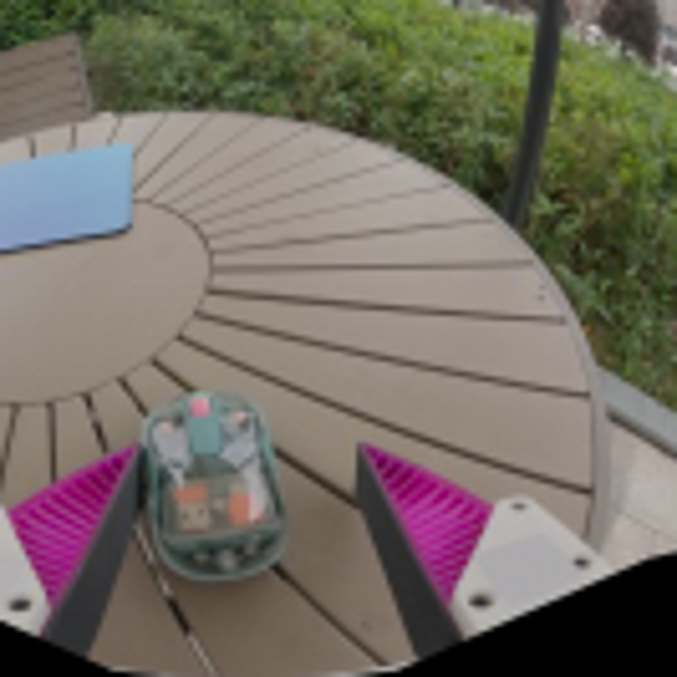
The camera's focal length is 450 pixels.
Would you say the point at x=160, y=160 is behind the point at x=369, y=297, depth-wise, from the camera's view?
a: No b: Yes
b
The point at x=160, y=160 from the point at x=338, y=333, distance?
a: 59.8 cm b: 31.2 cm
b
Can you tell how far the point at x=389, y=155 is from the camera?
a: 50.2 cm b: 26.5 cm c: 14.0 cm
a
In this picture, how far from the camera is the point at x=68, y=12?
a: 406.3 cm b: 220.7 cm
b
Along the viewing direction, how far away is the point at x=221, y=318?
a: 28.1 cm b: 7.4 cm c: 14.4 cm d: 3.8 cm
a
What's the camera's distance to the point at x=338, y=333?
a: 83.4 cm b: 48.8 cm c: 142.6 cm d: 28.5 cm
d
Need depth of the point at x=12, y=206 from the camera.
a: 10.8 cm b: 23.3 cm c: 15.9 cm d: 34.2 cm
d
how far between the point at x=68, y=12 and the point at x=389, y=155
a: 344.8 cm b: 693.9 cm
a
